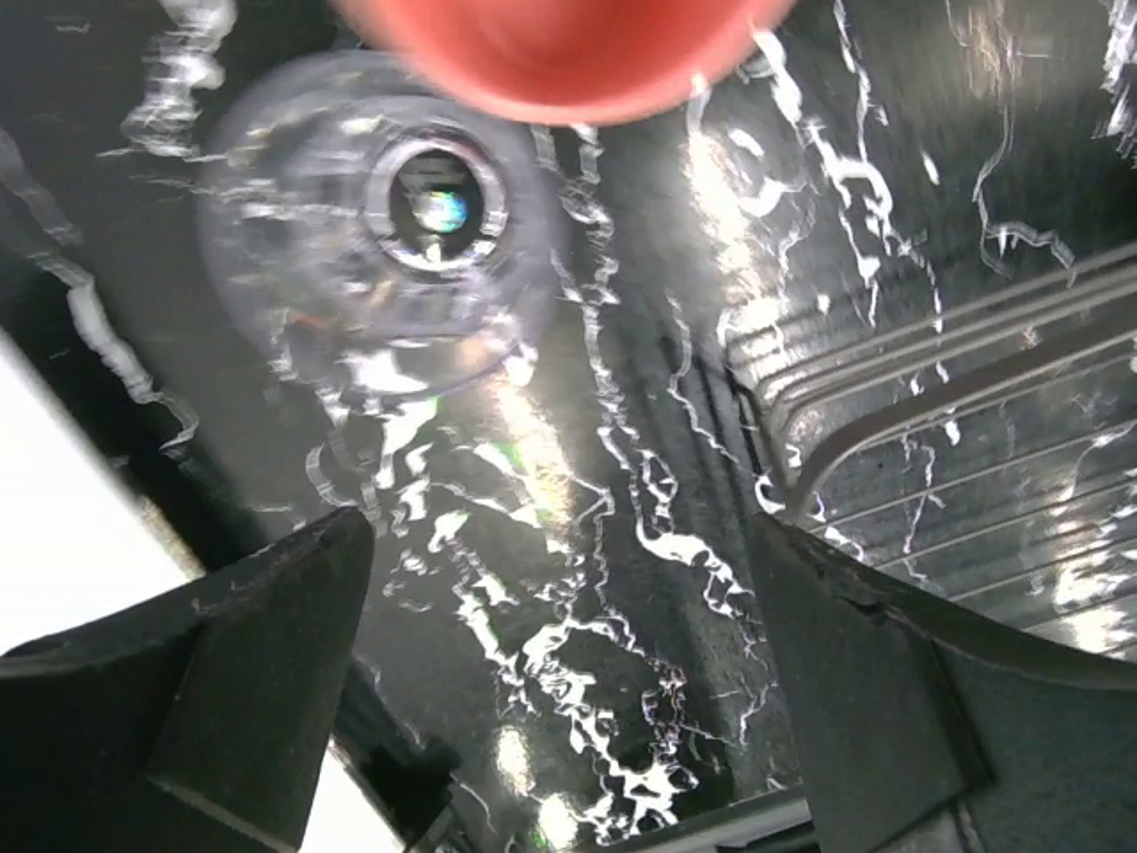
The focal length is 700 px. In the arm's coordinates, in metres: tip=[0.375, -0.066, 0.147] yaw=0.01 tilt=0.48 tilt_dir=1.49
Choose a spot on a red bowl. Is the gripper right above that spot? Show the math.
Red bowl: at (523, 61)
Spot straight below the gripper: (551, 353)
Offset right in the picture ≈ -0.010 m
Offset up in the picture ≈ 0.102 m
Picture right, in the arm's axes = (cos(yaw), sin(yaw)) = (cos(0.01), sin(0.01)) = (1.000, 0.010)
Picture up, in the arm's axes = (-sin(yaw), cos(yaw)) = (-0.010, 1.000)
Move = offset right × picture right + offset up × picture up = -0.010 × (1.000, 0.010) + 0.102 × (-0.010, 1.000) = (-0.011, 0.102) m
New position = tip + move = (0.375, -0.066) + (-0.011, 0.102) = (0.364, 0.036) m
Length of the move = √((-0.011)² + 0.102²) = 0.103 m
Lined up (within 0.02 m)? 0.103 ≥ 0.02, so no
